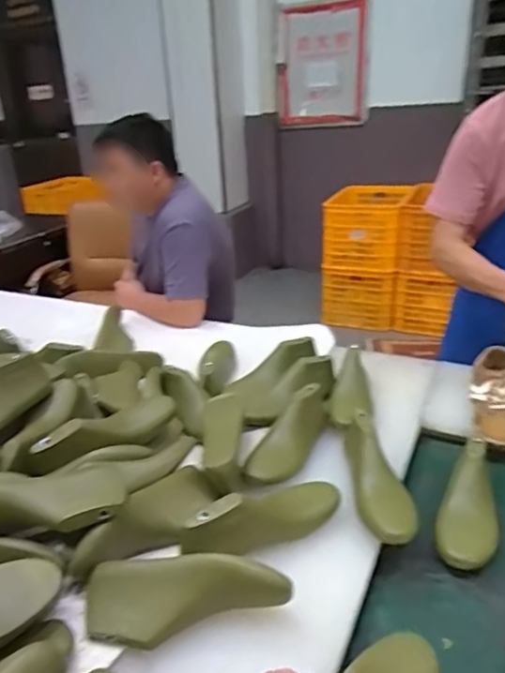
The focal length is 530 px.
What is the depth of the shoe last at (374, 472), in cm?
81.9
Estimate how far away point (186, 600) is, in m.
0.61
